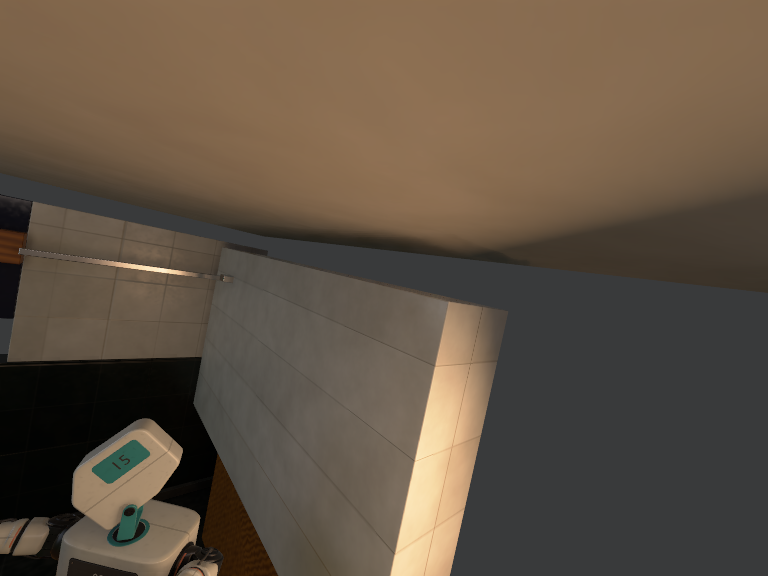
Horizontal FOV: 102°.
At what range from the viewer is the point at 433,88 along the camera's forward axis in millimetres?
235

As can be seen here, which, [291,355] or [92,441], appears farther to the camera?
[92,441]

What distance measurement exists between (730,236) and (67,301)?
10.201 feet

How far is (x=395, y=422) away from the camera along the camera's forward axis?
1.02m

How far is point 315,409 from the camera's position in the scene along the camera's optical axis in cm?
136.0

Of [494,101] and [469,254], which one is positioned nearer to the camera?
[494,101]

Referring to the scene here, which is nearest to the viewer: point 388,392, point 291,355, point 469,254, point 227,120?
point 227,120

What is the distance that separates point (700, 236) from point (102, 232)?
297.7cm

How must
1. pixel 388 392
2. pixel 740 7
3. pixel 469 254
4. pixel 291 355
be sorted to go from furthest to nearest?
pixel 291 355 → pixel 469 254 → pixel 388 392 → pixel 740 7

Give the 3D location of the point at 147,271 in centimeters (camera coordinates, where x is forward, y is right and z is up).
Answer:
(236.1, -180.1, 12.6)

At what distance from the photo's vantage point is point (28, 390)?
203.9 centimetres

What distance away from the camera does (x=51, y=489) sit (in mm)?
2194

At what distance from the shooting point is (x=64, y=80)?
359 millimetres

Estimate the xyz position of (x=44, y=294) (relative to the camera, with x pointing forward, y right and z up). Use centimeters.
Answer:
(202.3, -221.5, -4.2)

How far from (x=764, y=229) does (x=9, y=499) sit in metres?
3.71

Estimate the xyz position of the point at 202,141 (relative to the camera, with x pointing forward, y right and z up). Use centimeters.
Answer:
(47.8, -28.0, 22.6)

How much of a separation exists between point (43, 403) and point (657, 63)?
3247mm

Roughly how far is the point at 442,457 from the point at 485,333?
1.463 ft

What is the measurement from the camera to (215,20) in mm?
211

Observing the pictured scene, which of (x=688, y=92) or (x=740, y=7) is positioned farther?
(x=688, y=92)

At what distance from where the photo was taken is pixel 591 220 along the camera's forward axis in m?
0.47

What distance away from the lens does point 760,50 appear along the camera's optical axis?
0.15 meters

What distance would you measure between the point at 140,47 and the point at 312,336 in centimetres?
127.2
